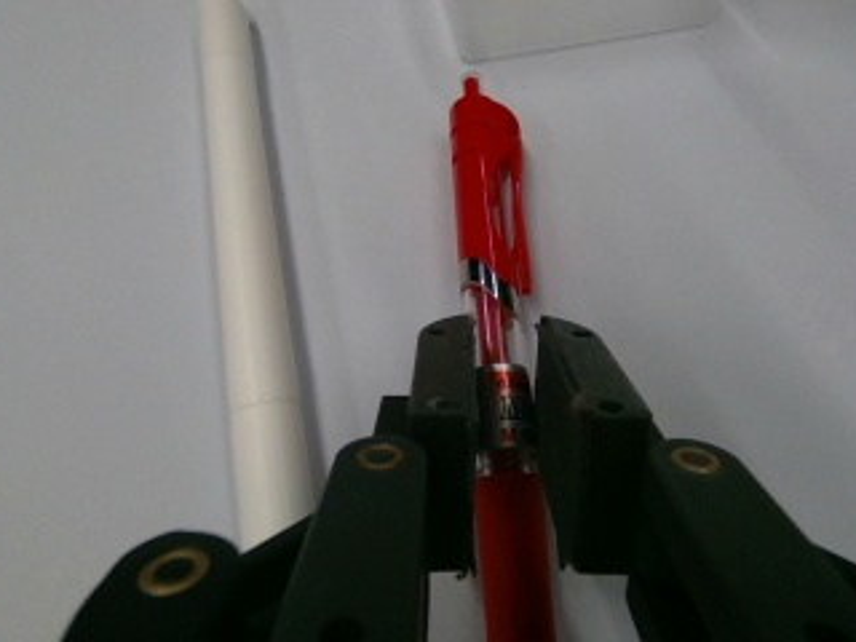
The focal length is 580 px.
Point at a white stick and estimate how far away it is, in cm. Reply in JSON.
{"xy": [268, 434], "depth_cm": 10.6}
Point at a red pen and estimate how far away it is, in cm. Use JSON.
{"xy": [514, 571], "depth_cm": 8.1}
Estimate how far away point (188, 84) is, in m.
0.155
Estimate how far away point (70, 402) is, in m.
0.119
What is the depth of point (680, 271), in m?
0.126
